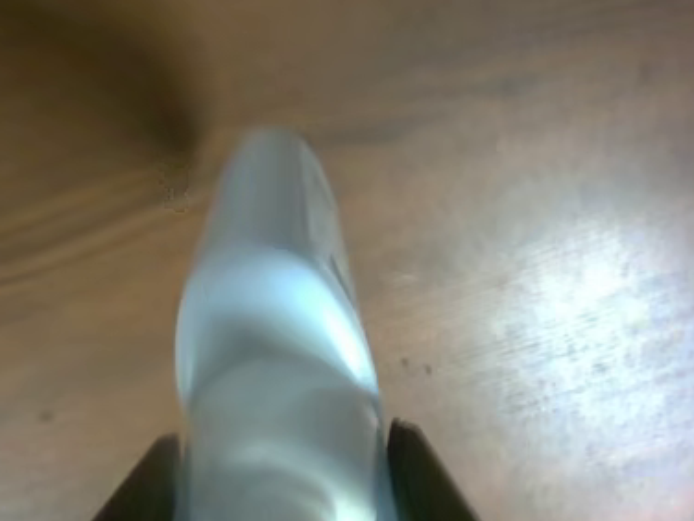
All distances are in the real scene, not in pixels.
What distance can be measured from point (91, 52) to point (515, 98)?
6.44 inches

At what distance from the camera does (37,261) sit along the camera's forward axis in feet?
0.770

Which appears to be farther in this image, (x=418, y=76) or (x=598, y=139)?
(x=598, y=139)

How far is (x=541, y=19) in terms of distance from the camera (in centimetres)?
23.3

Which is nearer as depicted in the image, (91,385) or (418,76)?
(418,76)

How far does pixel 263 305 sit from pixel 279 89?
150 mm

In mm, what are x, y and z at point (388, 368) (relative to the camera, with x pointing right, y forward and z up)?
(17, 278, -49)

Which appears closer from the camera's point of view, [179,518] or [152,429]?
[179,518]

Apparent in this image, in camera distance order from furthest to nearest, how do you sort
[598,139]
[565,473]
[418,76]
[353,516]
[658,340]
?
[565,473] > [658,340] > [598,139] > [418,76] > [353,516]

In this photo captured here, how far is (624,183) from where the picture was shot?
263 millimetres

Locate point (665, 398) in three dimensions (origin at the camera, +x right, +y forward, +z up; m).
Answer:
(0.146, 0.304, -0.064)

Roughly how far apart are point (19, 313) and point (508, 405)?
0.739 feet

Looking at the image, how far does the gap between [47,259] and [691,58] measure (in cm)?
26.7

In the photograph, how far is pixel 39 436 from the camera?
264mm

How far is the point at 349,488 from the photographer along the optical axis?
8.2 centimetres

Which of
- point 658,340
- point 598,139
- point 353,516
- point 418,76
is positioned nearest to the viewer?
point 353,516

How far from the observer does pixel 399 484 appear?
7.8cm

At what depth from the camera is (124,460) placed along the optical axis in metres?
0.275

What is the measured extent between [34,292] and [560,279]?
22.6 cm

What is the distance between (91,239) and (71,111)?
5.2 cm

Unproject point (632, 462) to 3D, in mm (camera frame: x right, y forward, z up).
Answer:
(136, 316, -98)

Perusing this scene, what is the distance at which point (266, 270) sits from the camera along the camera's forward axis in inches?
3.83

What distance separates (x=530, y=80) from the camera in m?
0.241
